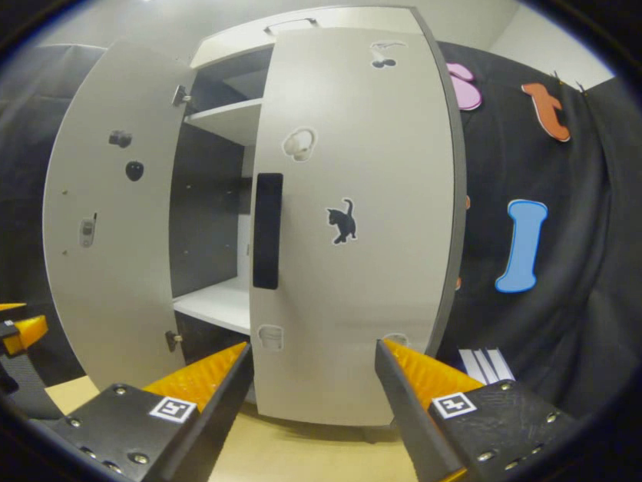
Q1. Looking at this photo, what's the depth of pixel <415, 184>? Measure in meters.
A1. About 0.288 m.

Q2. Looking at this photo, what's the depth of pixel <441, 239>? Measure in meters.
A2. About 0.290 m.

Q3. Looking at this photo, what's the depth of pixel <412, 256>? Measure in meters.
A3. About 0.298 m.

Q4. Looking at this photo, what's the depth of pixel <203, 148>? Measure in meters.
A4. About 0.476 m.

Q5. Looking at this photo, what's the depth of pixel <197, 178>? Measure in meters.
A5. About 0.483 m.

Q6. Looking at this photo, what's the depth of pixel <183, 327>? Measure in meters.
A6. About 0.446 m.

